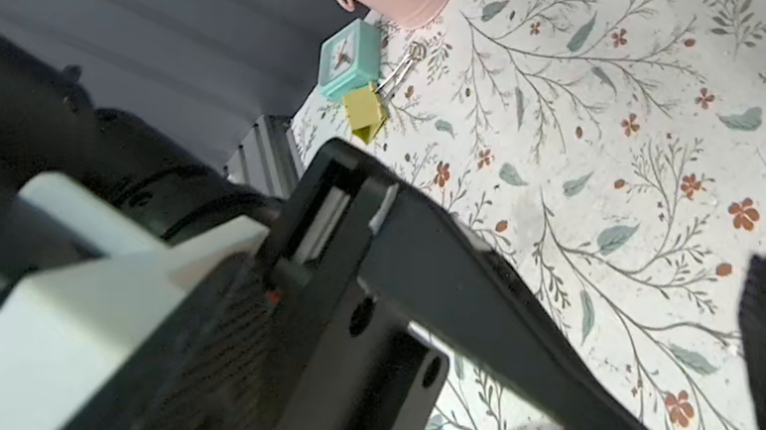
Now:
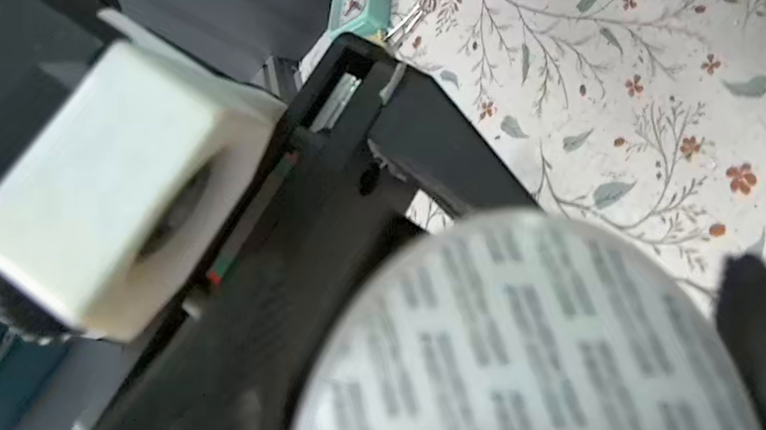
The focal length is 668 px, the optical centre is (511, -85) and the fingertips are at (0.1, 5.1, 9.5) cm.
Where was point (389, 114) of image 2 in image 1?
[380, 247]
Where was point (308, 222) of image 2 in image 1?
[292, 378]
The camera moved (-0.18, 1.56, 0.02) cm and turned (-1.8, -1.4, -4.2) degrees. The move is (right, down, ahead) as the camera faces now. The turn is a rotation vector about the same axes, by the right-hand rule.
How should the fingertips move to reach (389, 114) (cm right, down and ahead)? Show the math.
In image 1: (380, 247)
Lens distortion: small, but non-square pixels can throw off triangulation
Depth ≈ 16.3 cm
Right of the camera ≈ -3.0 cm
Down from the camera ≈ 4.5 cm
Offset = (right, down, depth) - fingertips = (-3.0, 4.5, 16.3) - (0.1, 5.1, 9.5) = (-3.1, -0.6, 6.8) cm
Between the fingers? no
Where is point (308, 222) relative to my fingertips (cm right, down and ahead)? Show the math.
In image 1: (292, 378)
Lens distortion: small, but non-square pixels can throw off triangulation
Depth ≈ 15.2 cm
Right of the camera ≈ -4.6 cm
Down from the camera ≈ 6.5 cm
Offset = (right, down, depth) - fingertips = (-4.6, 6.5, 15.2) - (0.1, 5.1, 9.5) = (-4.7, 1.4, 5.7) cm
Between the fingers? no
